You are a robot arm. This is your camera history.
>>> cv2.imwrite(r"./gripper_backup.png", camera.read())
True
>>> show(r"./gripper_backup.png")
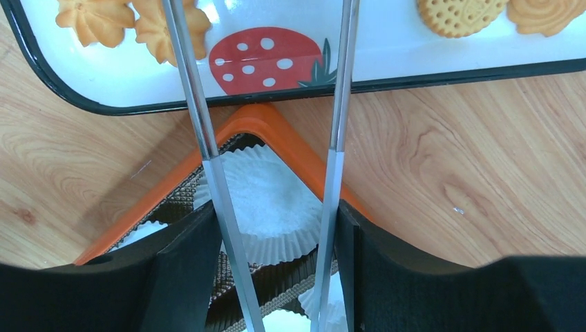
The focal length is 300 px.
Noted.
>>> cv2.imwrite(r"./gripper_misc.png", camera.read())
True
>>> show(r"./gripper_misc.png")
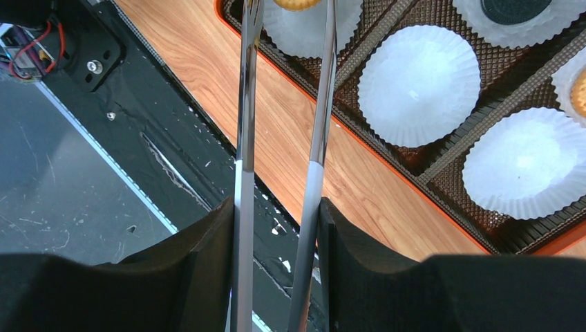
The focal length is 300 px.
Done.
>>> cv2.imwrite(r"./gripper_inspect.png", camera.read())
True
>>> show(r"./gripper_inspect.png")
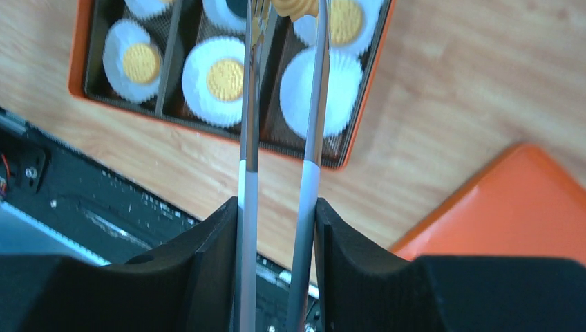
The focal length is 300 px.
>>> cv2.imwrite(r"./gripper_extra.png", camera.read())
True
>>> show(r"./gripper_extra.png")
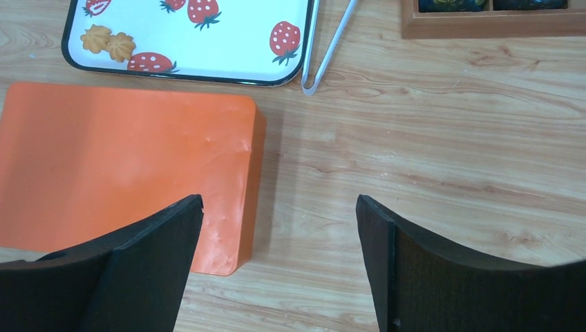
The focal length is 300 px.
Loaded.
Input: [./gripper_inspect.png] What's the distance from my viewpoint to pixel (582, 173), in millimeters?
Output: 293 millimetres.
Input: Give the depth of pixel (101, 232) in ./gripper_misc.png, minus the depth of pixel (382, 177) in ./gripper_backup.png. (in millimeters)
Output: 164 millimetres.
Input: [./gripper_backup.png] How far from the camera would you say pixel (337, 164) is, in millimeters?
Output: 130 millimetres.
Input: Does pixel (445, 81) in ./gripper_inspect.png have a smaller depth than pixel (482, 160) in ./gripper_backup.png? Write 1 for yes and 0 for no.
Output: 0
